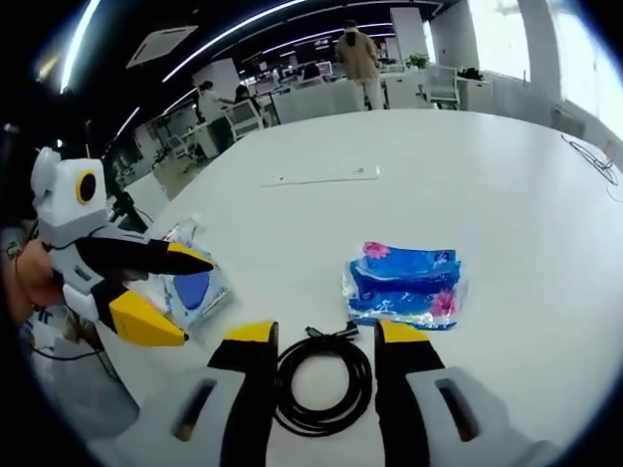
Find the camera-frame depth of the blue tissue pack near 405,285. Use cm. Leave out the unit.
20.9
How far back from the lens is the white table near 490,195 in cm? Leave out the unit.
28.0
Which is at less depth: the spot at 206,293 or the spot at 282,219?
spot at 206,293
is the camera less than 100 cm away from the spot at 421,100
No.
